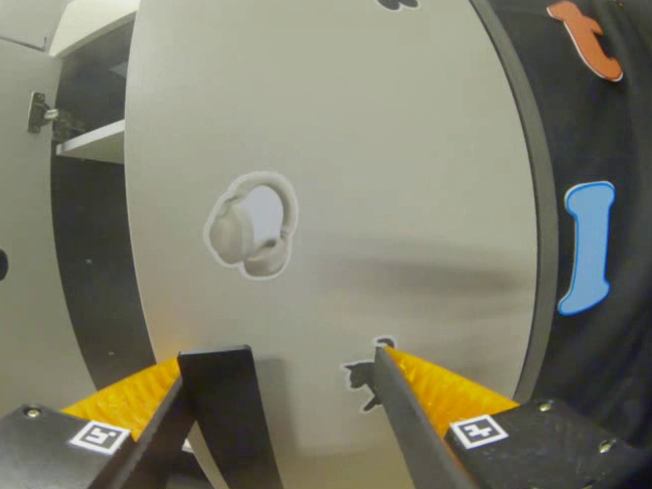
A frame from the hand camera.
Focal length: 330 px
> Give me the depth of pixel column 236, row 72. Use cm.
It's roughly 14.9 cm from the lens.
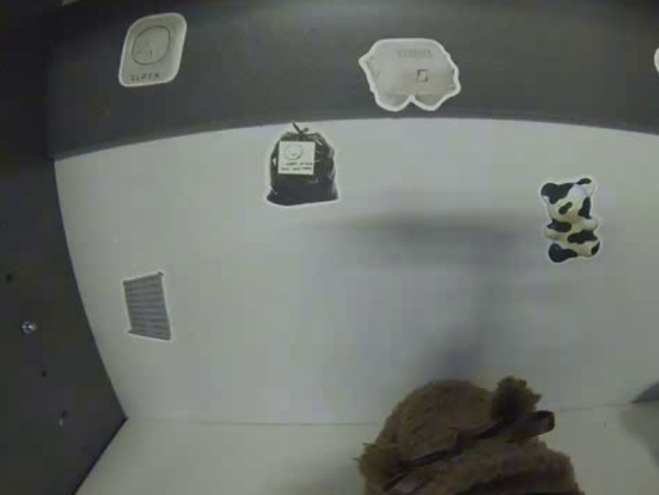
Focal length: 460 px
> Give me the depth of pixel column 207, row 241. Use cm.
It's roughly 23.9 cm from the lens.
